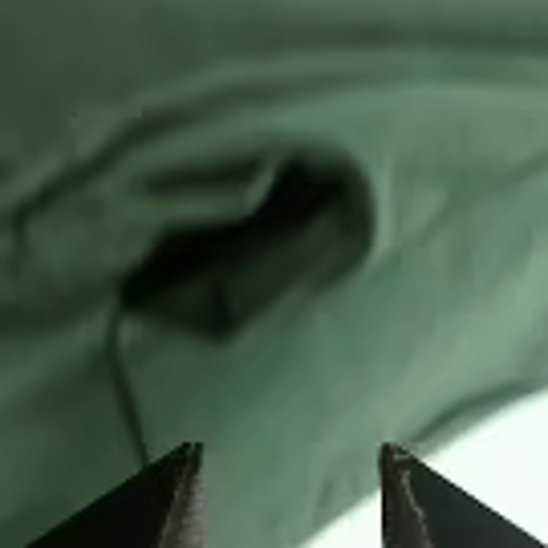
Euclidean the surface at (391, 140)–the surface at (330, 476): 10.1 cm.
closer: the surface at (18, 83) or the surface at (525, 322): The surface at (18, 83).
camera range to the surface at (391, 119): 24.6 cm.
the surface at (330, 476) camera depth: 28.4 cm.
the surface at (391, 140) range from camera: 24.8 cm.
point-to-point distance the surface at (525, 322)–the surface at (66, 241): 18.9 cm.
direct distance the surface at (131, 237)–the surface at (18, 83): 4.2 cm.
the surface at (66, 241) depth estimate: 19.2 cm.
